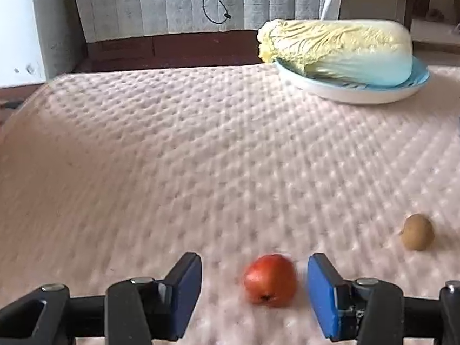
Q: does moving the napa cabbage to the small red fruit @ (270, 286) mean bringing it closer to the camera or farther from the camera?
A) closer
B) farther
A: A
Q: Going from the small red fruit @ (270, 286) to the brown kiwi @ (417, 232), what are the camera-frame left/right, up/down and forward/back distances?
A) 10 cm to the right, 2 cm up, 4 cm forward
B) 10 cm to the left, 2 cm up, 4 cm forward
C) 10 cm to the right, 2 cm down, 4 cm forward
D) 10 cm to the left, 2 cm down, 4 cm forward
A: A
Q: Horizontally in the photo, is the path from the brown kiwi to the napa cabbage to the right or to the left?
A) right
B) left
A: B
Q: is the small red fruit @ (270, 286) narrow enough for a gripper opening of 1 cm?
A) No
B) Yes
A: A
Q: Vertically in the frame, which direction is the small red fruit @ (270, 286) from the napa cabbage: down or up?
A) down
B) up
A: A
